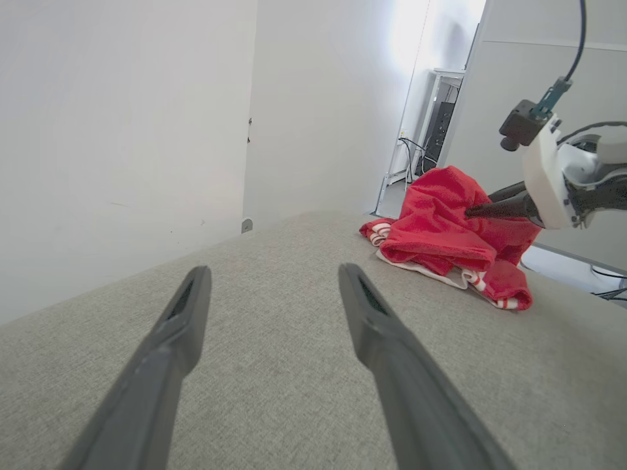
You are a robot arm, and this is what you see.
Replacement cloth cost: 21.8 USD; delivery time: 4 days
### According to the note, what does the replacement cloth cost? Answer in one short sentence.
The replacement cloth costs 21.8 USD.

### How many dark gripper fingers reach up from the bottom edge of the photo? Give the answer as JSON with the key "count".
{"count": 2}

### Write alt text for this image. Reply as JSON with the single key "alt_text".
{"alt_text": "A robot gripper holding a bunched red cloth with white stripes on a grey surface, seen from between two dark gripper fingers."}

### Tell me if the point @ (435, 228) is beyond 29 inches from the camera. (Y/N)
N.

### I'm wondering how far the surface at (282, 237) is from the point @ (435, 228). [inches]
About 6.8 inches.

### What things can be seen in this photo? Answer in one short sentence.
A red cloth with white stripes, a robot arm with a gripper, two dark gripper fingers, some cables, a grey surface and pale walls are in view.

